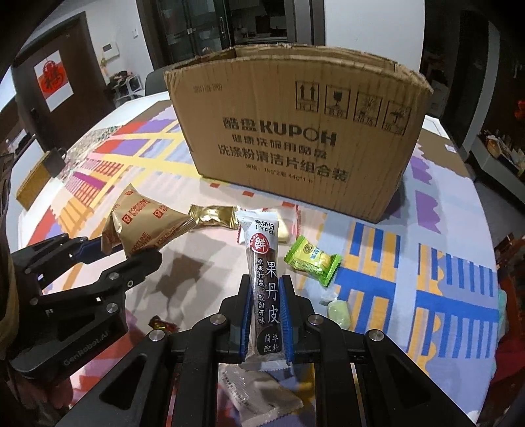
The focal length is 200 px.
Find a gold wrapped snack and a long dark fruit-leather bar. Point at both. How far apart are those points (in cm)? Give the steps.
Gold wrapped snack: at (213, 216), depth ≈ 21.0 cm
Long dark fruit-leather bar: at (264, 279), depth ≈ 10.2 cm
Offset across the image ≈ 6.7 cm
Depth offset = 21.0 − 10.2 = 10.8 cm
Total distance = √(offset across the image² + depth offset²) = √(6.7² + 10.8²) = 12.7 cm
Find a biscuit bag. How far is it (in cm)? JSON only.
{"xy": [137, 226], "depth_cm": 12.1}
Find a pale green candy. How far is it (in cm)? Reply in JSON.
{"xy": [338, 311], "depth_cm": 14.3}
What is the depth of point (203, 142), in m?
0.20
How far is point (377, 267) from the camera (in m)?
0.17
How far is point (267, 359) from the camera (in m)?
0.09
